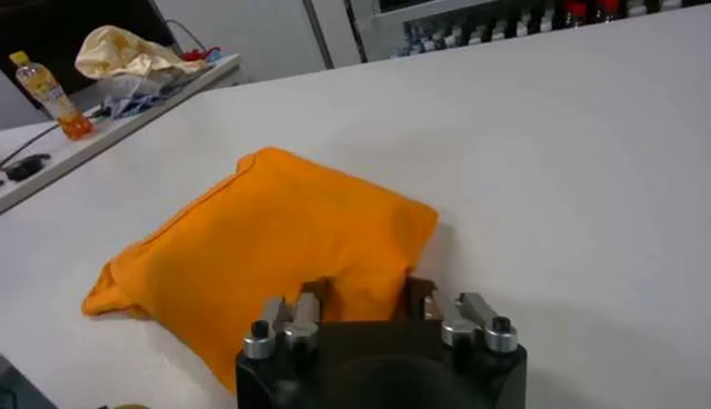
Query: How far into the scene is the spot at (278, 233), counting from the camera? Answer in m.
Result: approx. 0.29 m
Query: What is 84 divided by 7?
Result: 84 divided by 7 is 12.
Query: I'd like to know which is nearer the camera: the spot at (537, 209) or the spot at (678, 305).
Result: the spot at (678, 305)
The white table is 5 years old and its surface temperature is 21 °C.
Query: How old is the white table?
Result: 5 years old
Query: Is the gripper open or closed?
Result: The gripper is open, with its fingers apart.
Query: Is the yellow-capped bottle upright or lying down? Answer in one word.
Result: Upright
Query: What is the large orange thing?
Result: It is a soft fabric item that looks like a cushion or a folded cloth.
